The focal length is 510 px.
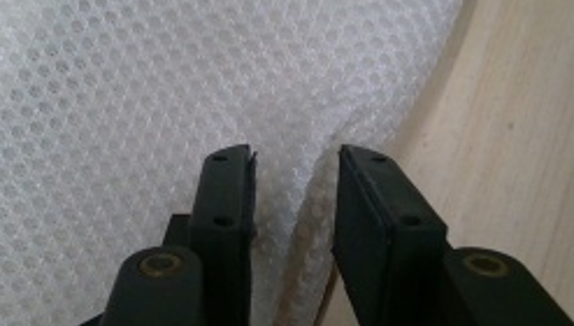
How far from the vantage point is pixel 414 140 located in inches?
4.68

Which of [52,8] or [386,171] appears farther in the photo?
[52,8]

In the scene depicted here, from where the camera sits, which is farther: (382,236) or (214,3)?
(214,3)

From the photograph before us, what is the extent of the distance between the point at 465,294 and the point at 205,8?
0.279 ft

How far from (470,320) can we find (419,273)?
0.014m

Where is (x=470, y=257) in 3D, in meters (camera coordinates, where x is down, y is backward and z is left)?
(0.014, -0.074, -0.027)

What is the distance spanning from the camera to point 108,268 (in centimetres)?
10.2

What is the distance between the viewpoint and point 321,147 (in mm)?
107

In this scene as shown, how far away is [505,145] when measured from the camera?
0.407ft

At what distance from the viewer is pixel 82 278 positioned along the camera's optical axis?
101 mm

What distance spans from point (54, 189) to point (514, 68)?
0.365 feet

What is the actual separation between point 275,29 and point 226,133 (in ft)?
0.083

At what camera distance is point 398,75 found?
0.113 m

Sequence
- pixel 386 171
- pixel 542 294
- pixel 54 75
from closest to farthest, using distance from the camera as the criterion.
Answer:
pixel 542 294
pixel 386 171
pixel 54 75

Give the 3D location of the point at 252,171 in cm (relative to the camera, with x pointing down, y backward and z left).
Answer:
(0.2, -10.0, 0.7)

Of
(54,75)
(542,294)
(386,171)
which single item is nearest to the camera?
(542,294)

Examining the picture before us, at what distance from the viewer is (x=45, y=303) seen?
9.8 cm

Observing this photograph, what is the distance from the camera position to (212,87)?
0.111 metres

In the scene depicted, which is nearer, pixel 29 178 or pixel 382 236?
pixel 382 236

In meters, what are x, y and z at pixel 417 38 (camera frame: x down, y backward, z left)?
(-0.030, -0.125, -0.031)

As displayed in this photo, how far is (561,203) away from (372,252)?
0.066 metres

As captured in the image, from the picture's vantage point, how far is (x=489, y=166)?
12.3 cm

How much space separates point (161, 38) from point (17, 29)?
1.46 inches
